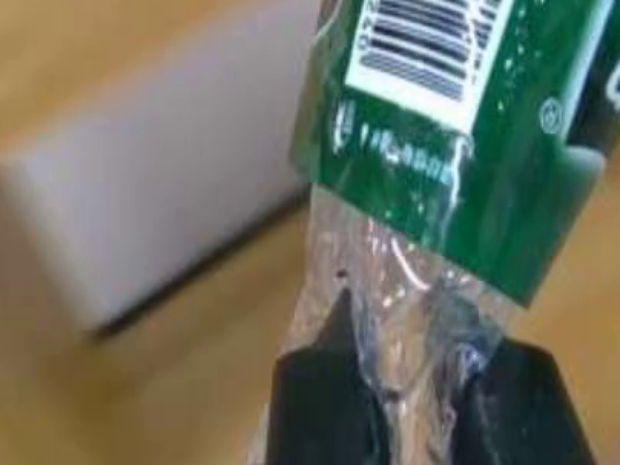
### How far away does pixel (164,17) sit from the point where this was shot (centimetres)? A rough figure will do. Say it as you would aloud.
Forty centimetres.

### How far from the camera would you say pixel (28,62) is (centimetres)? A rough figure will do. Say it as you would aloud.
Thirty-eight centimetres.

### What distance separates pixel (218,326) from the camera (centimetres)? A rough figure will do. Say it as you would aloud.
Eighty centimetres.

### Camera-to-pixel (51,435) range (centimetres)? A rough figure will do. Say it as you would aloud.
Fifty-two centimetres.

### What depth would a depth sensor at the camera report for pixel (3,399) (centimetres)? A rough figure will do. Say it as you would aloud.
Forty-five centimetres.

### Which one is closer to the lens, pixel (105,2) or pixel (166,450), in this image?
Pixel (105,2).

### Pixel (166,450) from pixel (164,17), distance (centimetres)? A rough figure will do. Say it as you would aloud.
Forty centimetres.

### How far is pixel (3,399) located from pixel (105,2) (centimetres)? A rough figure will do. Say it as you would aloud.
Nineteen centimetres.

